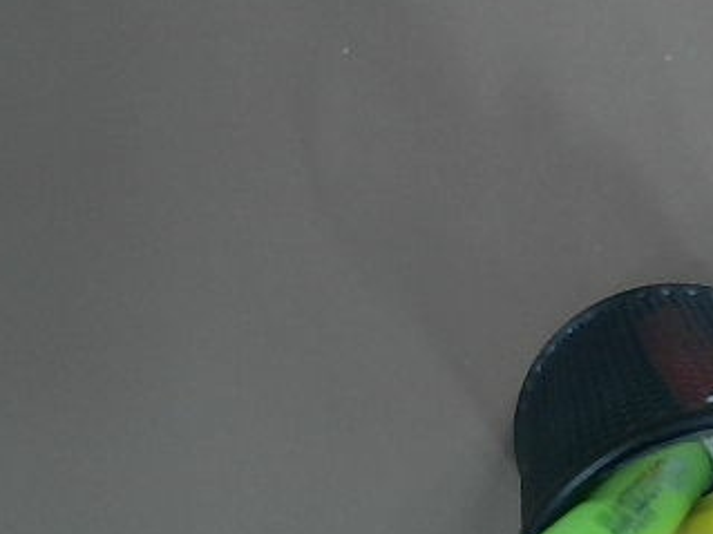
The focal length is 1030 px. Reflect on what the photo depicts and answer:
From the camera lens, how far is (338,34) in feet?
0.83

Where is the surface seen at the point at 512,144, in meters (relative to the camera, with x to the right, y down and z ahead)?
(0.039, -0.030, 0.253)

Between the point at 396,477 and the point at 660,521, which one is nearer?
the point at 660,521

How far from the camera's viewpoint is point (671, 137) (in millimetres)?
247

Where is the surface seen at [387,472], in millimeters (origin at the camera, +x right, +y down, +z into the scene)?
(8, 55, 277)

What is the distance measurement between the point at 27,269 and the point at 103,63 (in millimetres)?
57

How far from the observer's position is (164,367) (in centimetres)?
28.0

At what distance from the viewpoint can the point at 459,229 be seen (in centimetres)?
26.0

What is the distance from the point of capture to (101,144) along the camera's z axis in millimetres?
268

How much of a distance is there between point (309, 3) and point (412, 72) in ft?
0.10

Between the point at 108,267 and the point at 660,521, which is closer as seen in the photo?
the point at 660,521

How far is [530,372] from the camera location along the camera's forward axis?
26.1 centimetres

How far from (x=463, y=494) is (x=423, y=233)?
0.238ft

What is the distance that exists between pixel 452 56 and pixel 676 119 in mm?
56

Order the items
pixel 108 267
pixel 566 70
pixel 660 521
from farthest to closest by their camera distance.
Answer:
pixel 108 267 > pixel 566 70 > pixel 660 521

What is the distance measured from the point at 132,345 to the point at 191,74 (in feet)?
0.24

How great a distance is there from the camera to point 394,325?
0.879ft

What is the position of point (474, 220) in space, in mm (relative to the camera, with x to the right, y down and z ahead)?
(30, -12, 259)

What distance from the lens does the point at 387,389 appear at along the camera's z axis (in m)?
0.27

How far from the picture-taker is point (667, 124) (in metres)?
0.25

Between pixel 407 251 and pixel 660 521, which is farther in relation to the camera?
pixel 407 251

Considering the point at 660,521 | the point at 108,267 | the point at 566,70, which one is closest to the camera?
the point at 660,521

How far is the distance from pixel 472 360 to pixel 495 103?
66 mm
